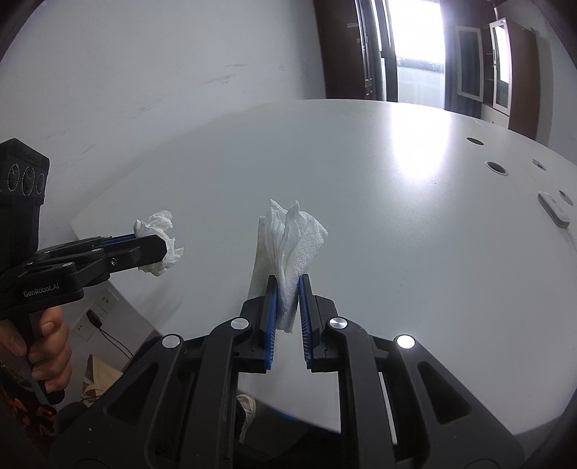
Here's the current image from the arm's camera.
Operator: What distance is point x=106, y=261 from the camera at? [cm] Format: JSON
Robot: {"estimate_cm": 10.1}
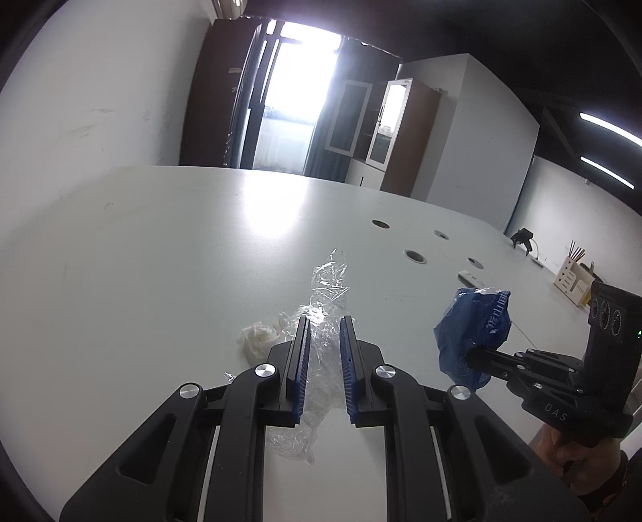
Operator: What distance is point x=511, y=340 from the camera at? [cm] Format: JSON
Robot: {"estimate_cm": 39.2}
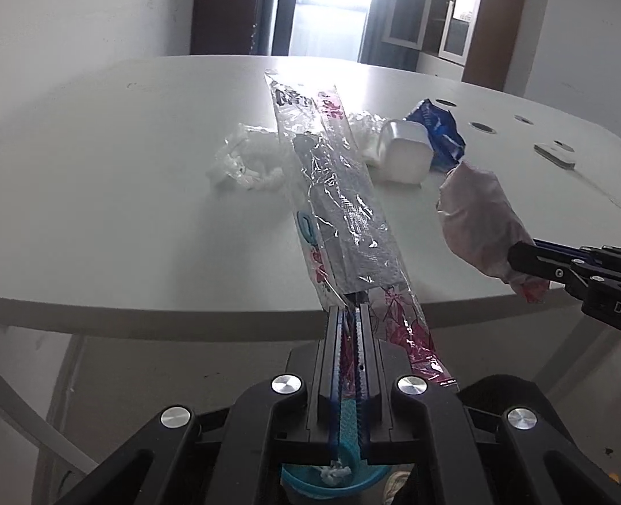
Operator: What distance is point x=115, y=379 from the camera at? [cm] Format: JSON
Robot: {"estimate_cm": 89.4}
